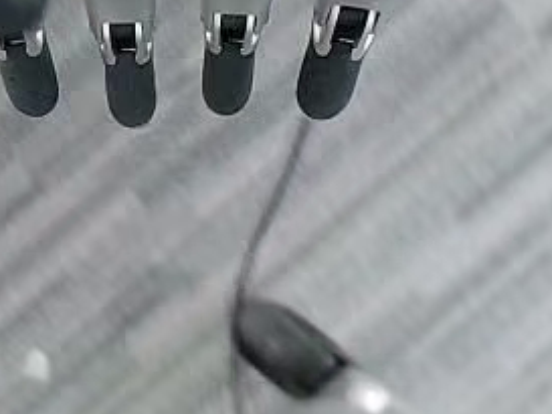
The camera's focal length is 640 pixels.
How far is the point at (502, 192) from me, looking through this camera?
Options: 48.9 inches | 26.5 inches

26.5 inches

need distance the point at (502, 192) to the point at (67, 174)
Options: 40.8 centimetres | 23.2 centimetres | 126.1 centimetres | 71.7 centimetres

40.8 centimetres

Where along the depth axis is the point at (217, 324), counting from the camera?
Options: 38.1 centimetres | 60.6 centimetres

60.6 centimetres

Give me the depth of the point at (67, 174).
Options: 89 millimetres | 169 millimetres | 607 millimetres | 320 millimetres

607 millimetres

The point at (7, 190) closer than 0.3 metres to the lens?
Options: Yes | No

No

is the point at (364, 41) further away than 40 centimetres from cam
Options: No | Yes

No

